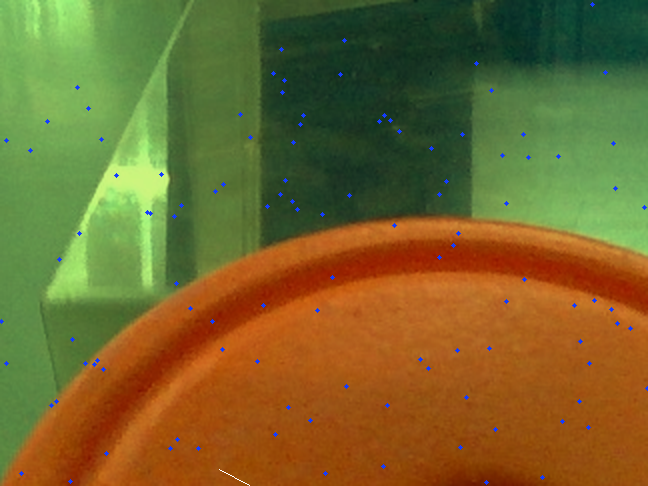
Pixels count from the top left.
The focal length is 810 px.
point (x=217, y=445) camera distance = 6.9 centimetres
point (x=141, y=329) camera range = 7.6 centimetres
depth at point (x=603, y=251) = 7.9 centimetres
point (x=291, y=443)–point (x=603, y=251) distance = 3.6 centimetres
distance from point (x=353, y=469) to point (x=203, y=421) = 1.4 centimetres
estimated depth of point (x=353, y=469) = 6.8 centimetres
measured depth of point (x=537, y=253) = 7.9 centimetres
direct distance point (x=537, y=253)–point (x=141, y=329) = 3.9 centimetres
